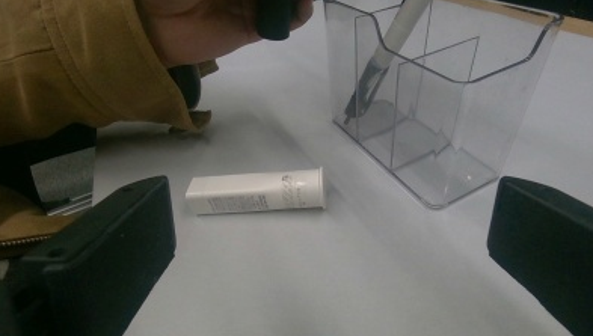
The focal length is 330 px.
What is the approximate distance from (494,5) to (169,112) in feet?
0.737

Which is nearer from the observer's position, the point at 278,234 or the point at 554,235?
the point at 554,235

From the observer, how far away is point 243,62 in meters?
0.402

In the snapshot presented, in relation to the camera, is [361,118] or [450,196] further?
[361,118]

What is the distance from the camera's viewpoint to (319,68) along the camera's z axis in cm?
36.7

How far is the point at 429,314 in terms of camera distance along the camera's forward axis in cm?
15.5

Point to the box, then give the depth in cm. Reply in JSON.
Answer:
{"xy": [465, 98], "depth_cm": 14.9}

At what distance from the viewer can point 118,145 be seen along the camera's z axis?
0.297 meters

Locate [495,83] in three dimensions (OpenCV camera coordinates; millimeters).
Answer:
(92, -39, 151)

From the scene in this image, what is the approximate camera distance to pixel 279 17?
8.36 inches

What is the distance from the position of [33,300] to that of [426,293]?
0.160 meters

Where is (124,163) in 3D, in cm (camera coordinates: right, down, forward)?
(-14.5, -0.4, 27.5)

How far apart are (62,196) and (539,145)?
1596mm

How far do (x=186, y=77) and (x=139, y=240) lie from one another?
21.1 cm

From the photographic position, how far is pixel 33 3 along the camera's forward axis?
0.203m

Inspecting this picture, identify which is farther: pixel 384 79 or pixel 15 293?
pixel 384 79

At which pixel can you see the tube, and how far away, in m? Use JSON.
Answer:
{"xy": [255, 192], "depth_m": 0.203}

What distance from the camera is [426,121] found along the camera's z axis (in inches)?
6.83

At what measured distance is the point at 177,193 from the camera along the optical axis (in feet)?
0.786
